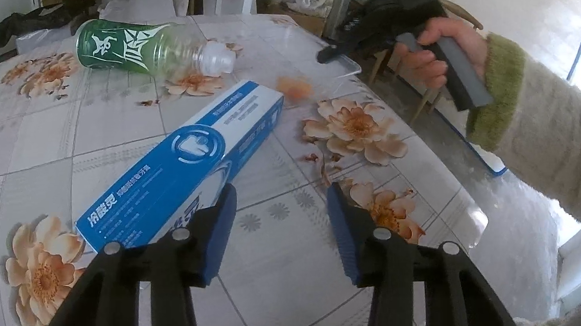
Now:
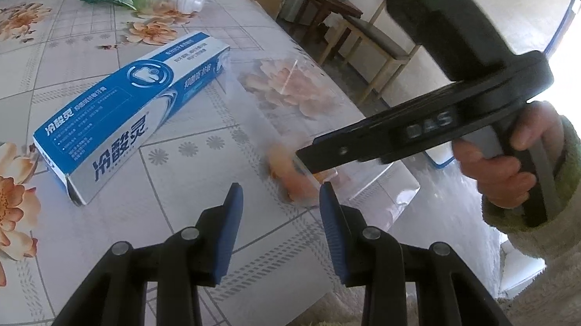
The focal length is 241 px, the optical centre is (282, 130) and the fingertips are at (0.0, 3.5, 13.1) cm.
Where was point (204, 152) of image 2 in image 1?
[267, 224]
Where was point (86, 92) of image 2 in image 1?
[128, 171]
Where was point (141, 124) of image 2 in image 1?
[194, 205]
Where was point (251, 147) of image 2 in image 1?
[318, 212]
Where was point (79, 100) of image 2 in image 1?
[121, 183]
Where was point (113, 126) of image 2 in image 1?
[163, 215]
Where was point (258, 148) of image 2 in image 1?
[326, 211]
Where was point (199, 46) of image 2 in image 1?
[249, 100]
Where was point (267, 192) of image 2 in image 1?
[337, 262]
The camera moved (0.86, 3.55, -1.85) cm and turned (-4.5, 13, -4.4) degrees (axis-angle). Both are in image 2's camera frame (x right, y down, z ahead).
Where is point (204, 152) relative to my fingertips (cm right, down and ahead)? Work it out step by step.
Same point in image 1: (267, 224)
Lens distortion: too large to triangulate
Estimated depth: about 17.9 cm
Right of the camera: about -6.1 cm
Down from the camera: about 1.7 cm
Offset = (right, down, depth) - fingertips = (-6.1, 1.7, 17.9) - (0.0, 3.5, 13.1) = (-6.1, -1.8, 4.8) cm
Would the fingertips close on that exact spot? no
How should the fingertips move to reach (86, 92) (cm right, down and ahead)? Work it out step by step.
Same point in image 1: (128, 171)
Lens distortion: too large to triangulate
Estimated depth: about 12.3 cm
Right of the camera: about -13.5 cm
Down from the camera: about -2.6 cm
Offset = (right, down, depth) - fingertips = (-13.5, -2.6, 12.3) - (0.0, 3.5, 13.1) = (-13.5, -6.1, -0.8) cm
Would the fingertips close on that exact spot? no
